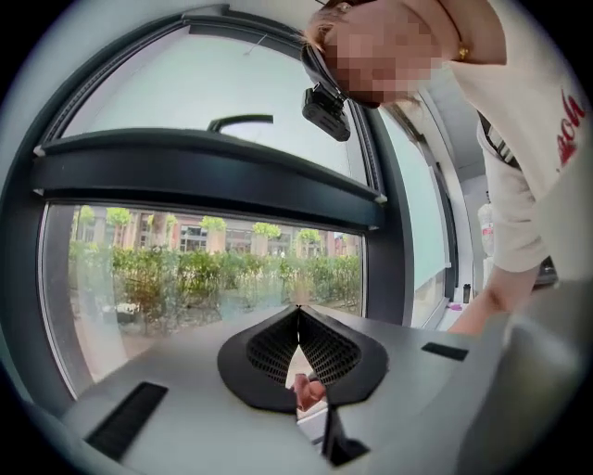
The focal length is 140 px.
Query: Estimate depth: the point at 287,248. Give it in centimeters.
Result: Close to 31.4 centimeters.
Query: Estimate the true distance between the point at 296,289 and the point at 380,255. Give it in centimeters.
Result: That's roughly 24.8 centimeters.
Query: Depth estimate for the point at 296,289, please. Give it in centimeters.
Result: The depth is 31.6 centimeters.
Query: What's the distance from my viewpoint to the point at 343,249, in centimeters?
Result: I'd say 39.1 centimeters.
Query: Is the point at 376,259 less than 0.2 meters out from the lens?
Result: no
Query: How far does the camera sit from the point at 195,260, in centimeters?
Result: The camera is 22.8 centimeters from the point at 195,260.
